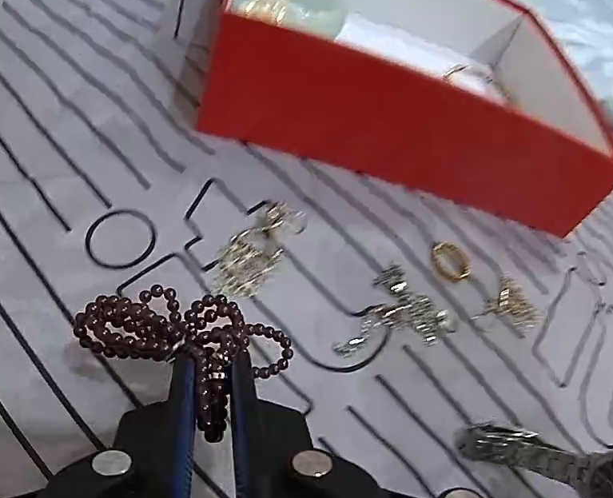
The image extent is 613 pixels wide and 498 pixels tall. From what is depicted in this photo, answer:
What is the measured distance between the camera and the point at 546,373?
21.6 centimetres

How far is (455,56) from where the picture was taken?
363mm

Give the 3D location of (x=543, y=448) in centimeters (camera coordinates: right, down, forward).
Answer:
(9.6, 7.6, 16.6)

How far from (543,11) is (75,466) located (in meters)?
0.59

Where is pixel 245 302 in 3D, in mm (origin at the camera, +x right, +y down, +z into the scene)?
(-22, 20, 179)

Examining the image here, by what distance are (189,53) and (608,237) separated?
11.84 inches

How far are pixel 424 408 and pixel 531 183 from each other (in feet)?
0.43

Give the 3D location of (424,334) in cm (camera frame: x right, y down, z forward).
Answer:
(5.1, 3.6, 20.2)

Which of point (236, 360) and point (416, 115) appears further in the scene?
point (416, 115)

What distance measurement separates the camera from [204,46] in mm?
256

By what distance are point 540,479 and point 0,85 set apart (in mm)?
309

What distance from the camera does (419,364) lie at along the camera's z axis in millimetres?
193

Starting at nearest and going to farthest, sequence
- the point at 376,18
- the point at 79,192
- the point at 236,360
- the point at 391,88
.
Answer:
the point at 236,360 → the point at 79,192 → the point at 391,88 → the point at 376,18

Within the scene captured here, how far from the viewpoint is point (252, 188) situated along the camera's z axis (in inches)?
8.27

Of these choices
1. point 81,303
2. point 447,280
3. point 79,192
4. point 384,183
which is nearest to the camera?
point 81,303

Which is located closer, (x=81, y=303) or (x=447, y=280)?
(x=81, y=303)

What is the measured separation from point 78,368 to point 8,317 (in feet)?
0.10

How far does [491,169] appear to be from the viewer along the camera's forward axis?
0.23 metres

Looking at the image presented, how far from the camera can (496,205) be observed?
0.835ft

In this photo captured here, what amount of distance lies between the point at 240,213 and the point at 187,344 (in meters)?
0.08

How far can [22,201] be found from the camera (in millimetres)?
164

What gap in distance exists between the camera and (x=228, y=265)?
184mm
